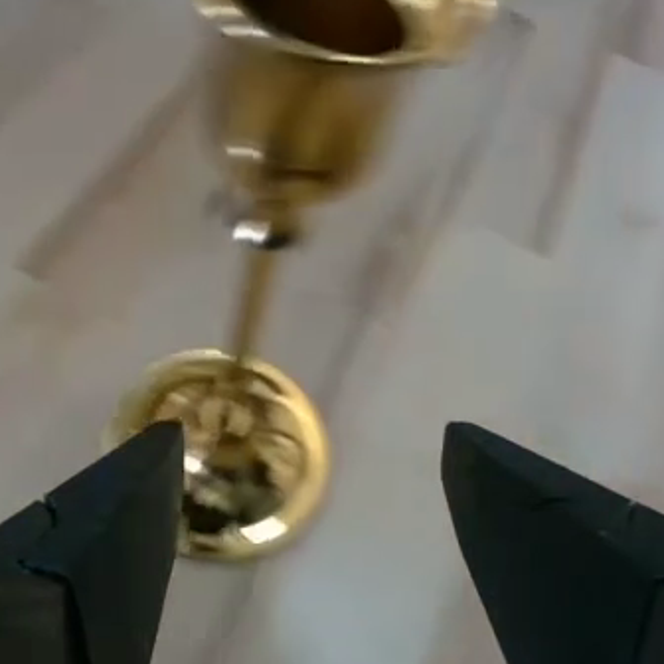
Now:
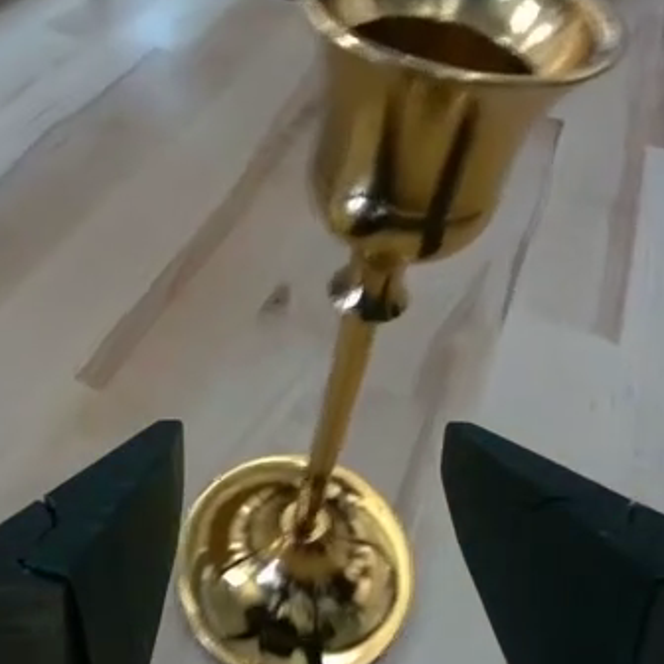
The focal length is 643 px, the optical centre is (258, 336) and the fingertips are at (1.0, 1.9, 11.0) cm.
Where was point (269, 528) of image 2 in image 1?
[193, 418]
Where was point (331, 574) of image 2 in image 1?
[249, 461]
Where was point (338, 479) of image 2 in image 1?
[262, 376]
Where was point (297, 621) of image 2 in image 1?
[220, 504]
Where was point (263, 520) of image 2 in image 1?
[190, 410]
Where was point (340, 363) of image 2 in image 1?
[248, 282]
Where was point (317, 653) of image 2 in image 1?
[236, 529]
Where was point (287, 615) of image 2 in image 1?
[210, 497]
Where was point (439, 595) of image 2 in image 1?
[350, 481]
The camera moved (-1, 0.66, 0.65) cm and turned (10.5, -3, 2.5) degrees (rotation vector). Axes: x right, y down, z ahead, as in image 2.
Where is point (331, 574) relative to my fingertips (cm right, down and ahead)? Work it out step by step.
Match in image 1: (249, 461)
Lens distortion: small
Without the rotation = (249, 461) rotated by (-10.5, 3, -2.5) degrees = (292, 589)
Disparity in x = 292 − 331 = -39 px
Pixels from centre = 292 − 258 = 34 px
Depth = (focal length × move right − pixels from centre × move ahead) / disparity = (643 × (-1) − 34 × 0.65) / (-39) = (-643 − 22.1) / (-39) = -665.1 / (-39) = 17.1 cm
Right of the camera = (x − centre x) × depth / focal length = (331 − 258) × 17.1 / 643 = 1.9 cm
Down from the camera = (y − centre y) × depth / focal length = (574 − 336) × 17.1 / 643 = 6.3 cm
Offset = (right, down, depth) − fingertips = (1.9, 6.3, 17.1) − (1.0, 1.9, 11.0) = (0.9, 4.4, 6.1) cm
Between the fingers? no
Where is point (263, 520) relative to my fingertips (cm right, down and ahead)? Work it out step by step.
Match in image 1: (190, 410)
Lens distortion: small
Without the rotation = (190, 410) rotated by (-10.5, 3, -2.5) degrees = (228, 535)
Disparity in x = 228 − 263 = -35 px
Pixels from centre = 228 − 258 = -30 px
Depth = (focal length × move right − pixels from centre × move ahead) / disparity = (643 × (-1) − (-30) × 0.65) / (-35) = (-643 − (-19.5)) / (-35) = -623.5 / (-35) = 17.8 cm
Right of the camera = (x − centre x) × depth / focal length = (263 − 258) × 17.8 / 643 = 0.1 cm
Down from the camera = (y − centre y) × depth / focal length = (520 − 336) × 17.8 / 643 = 5.1 cm
Offset = (right, down, depth) − fingertips = (0.1, 5.1, 17.8) − (1.0, 1.9, 11.0) = (-0.9, 3.2, 6.8) cm
Between the fingers? no
